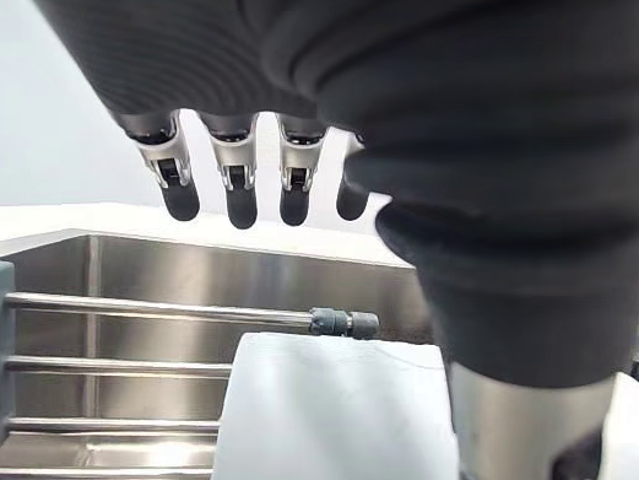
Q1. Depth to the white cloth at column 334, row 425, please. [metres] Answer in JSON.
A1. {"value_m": 0.099}

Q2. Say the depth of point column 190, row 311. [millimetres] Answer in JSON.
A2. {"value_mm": 160}

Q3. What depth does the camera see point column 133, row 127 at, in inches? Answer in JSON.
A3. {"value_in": 4.2}

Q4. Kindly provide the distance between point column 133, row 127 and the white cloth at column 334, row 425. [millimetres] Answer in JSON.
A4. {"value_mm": 102}

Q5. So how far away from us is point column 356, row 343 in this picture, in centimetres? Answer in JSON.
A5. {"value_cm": 12.2}

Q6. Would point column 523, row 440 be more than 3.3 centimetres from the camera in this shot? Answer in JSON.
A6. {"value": true}

